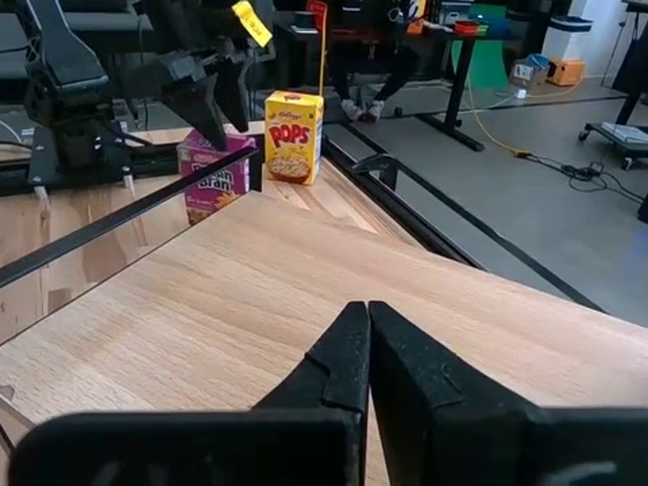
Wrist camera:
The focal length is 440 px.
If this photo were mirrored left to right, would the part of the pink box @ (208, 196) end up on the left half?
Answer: No
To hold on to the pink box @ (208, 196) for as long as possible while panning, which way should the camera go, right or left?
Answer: Left
